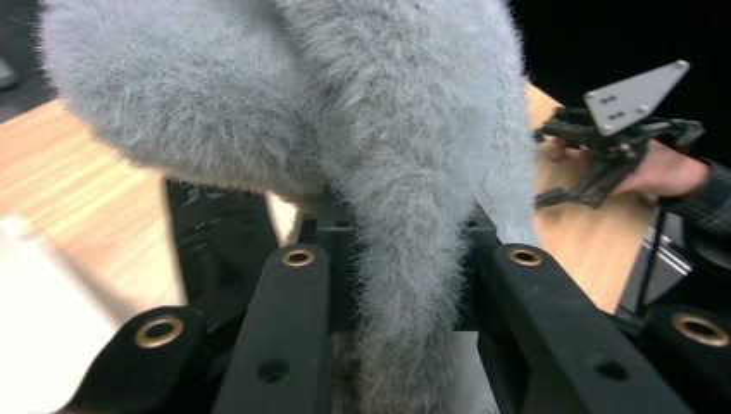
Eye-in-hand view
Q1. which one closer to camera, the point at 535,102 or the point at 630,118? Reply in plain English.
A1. The point at 630,118 is the nearer one.

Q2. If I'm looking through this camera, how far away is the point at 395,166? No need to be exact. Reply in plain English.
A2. Around 8 cm.

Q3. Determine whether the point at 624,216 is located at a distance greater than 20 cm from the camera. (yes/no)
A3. Yes.

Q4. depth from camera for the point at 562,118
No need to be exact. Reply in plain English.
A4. Looks like 45 cm.

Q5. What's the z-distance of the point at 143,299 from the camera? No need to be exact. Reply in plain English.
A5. Close to 32 cm.

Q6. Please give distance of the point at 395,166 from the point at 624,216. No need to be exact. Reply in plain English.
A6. 51 cm

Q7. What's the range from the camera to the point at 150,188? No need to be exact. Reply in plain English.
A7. Looks like 37 cm.

